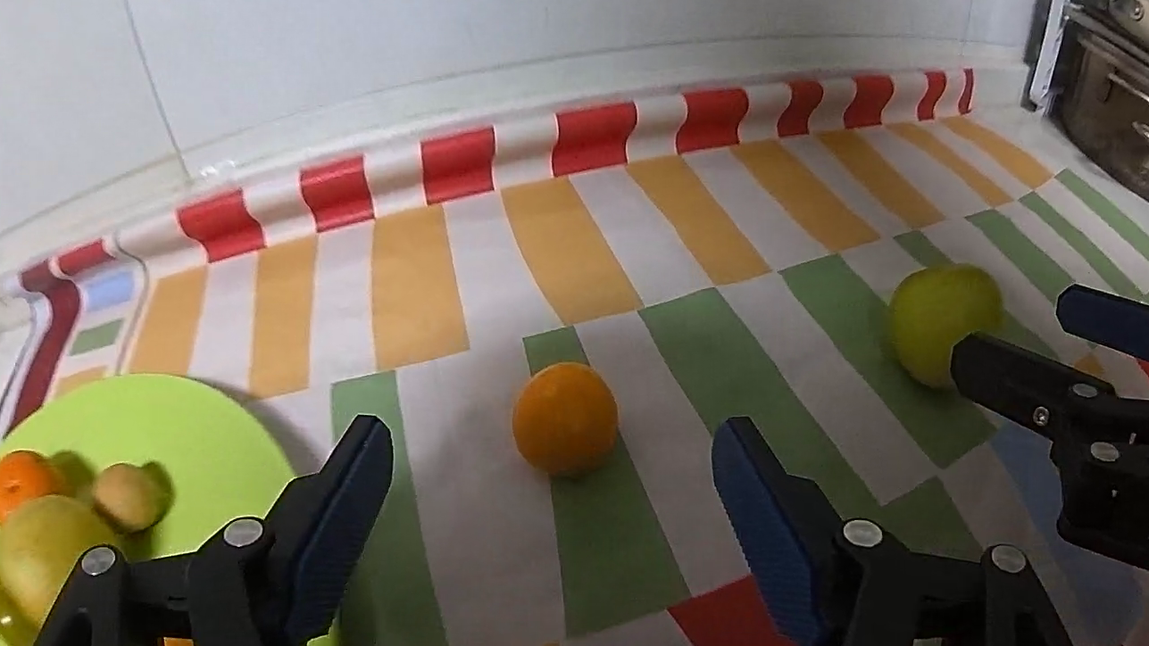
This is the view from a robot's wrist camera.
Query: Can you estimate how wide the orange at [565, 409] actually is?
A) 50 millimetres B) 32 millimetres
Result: B) 32 millimetres
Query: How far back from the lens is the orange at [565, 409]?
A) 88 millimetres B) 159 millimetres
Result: B) 159 millimetres
